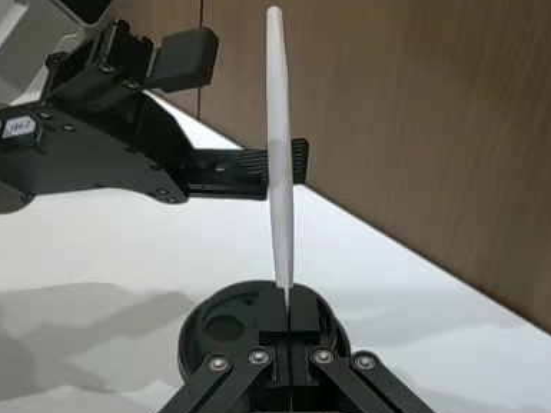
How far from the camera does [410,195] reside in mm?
539

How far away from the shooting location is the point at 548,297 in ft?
1.51

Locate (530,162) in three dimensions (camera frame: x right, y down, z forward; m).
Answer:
(0.195, -0.034, 0.438)

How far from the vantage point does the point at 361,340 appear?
44.4 centimetres

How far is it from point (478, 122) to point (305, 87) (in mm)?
202

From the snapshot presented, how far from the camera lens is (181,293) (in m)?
0.47

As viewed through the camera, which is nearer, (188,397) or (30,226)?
(188,397)

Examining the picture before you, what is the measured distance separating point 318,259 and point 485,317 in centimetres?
15.1

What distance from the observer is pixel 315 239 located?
1.837ft

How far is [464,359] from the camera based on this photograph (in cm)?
43.8

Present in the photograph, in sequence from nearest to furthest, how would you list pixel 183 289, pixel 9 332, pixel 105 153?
pixel 105 153 → pixel 9 332 → pixel 183 289

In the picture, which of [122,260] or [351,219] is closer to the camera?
[122,260]

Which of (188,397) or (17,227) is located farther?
(17,227)

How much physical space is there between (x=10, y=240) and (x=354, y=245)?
32.2 centimetres

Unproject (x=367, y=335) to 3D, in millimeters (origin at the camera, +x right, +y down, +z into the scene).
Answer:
(72, 101, 452)

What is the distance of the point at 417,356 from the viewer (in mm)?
437

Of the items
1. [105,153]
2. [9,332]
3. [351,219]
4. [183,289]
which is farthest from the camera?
[351,219]

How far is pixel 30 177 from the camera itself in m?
0.27

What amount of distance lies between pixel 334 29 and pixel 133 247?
0.934 ft

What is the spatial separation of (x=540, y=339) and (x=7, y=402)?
1.312 feet

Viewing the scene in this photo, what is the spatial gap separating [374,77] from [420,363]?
258 millimetres

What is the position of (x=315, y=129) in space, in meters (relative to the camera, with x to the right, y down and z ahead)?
(0.043, -0.084, 0.610)

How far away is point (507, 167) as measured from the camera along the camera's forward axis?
454mm
